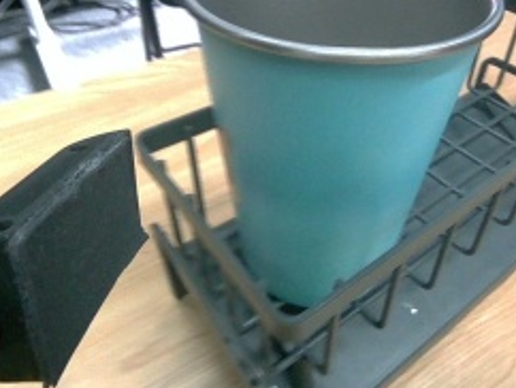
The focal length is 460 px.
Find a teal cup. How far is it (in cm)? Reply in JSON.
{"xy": [348, 20], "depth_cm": 16.9}
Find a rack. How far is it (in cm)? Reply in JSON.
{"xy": [357, 325], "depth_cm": 19.5}
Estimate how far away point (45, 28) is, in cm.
163.0
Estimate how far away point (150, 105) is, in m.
0.357
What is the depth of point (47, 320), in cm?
6.5
